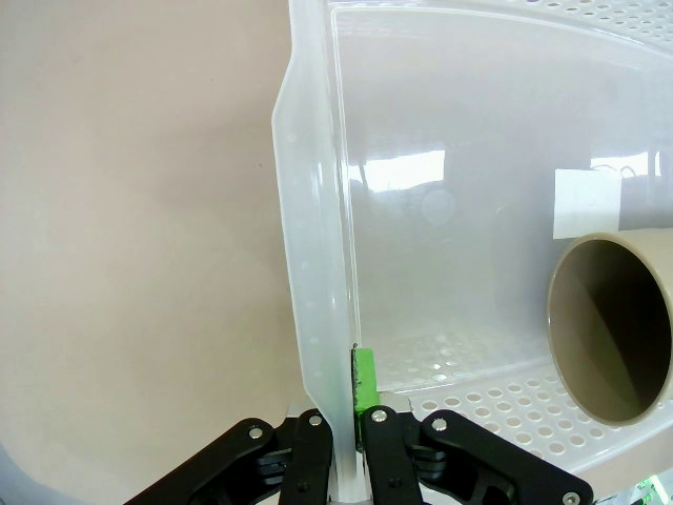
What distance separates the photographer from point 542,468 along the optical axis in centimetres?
7.2

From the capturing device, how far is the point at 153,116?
7.10 inches

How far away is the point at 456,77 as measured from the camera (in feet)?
0.528

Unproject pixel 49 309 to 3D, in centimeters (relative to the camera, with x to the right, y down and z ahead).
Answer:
(-20.7, 3.8, 22.0)

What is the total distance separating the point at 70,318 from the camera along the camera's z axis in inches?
8.65

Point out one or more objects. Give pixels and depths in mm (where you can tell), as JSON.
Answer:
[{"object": "tan cup", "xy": [620, 327], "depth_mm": 182}, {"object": "basket", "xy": [312, 264]}]

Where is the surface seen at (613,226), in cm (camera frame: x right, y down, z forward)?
(16.9, -1.9, 18.8)

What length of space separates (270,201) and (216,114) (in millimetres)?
54

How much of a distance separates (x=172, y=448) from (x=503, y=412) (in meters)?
0.231

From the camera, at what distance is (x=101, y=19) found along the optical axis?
164 millimetres

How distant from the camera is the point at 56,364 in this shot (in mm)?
233

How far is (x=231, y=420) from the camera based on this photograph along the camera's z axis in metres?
0.231

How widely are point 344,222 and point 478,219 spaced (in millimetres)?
68

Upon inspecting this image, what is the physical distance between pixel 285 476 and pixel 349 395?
0.031 m

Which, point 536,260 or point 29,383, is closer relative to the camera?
point 536,260

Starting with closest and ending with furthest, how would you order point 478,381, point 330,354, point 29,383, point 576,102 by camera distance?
point 330,354 < point 576,102 < point 478,381 < point 29,383

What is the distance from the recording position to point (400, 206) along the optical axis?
18.4 centimetres

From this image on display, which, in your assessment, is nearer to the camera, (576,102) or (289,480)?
(289,480)
